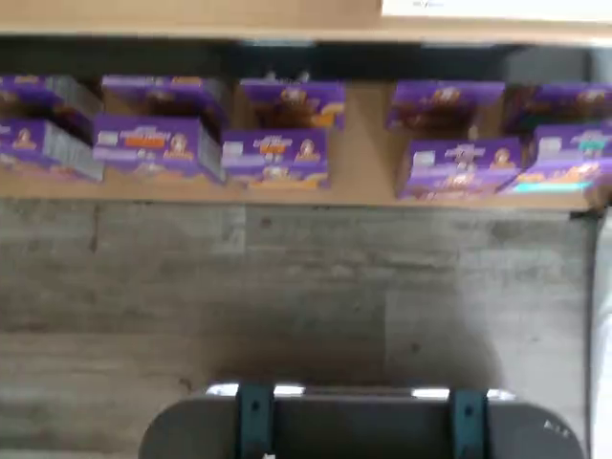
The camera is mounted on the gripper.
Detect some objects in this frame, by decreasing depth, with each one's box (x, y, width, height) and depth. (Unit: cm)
- purple cardboard box: [0, 76, 103, 66], 82.2 cm
- purple cardboard box: [240, 79, 106, 50], 81.2 cm
- purple cardboard box: [102, 76, 129, 53], 79.5 cm
- purple cardboard box: [387, 80, 118, 50], 78.8 cm
- purple cardboard box: [504, 83, 108, 51], 78.4 cm
- purple cardboard box: [0, 119, 104, 63], 76.2 cm
- purple cardboard box: [94, 115, 131, 68], 74.8 cm
- purple cardboard box: [222, 129, 106, 60], 73.9 cm
- purple cardboard box: [398, 138, 125, 62], 72.5 cm
- purple cardboard box: [505, 123, 107, 70], 72.2 cm

